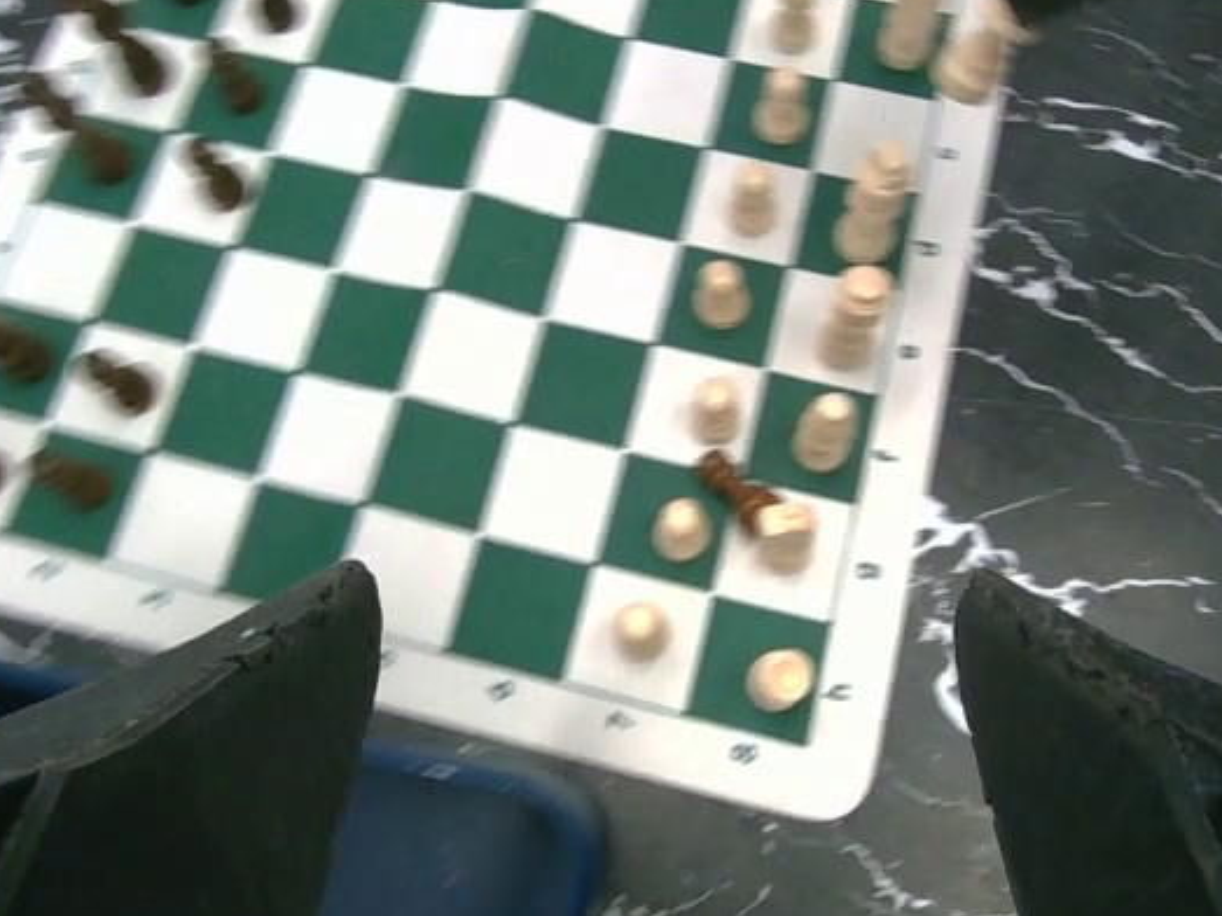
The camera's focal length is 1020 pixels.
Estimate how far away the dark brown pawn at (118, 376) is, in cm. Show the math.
Actual size ≈ 2.5 cm
Endpoints: (90, 351), (149, 405)
Apparent size = √((149 - 90)² + (405 - 351)²) = 80 px
Depth = focal length × actual size / apparent size = 1020 × 2.5 / 80 = 31.9 cm
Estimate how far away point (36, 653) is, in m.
0.30
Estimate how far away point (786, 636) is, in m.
0.30
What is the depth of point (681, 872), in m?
0.29
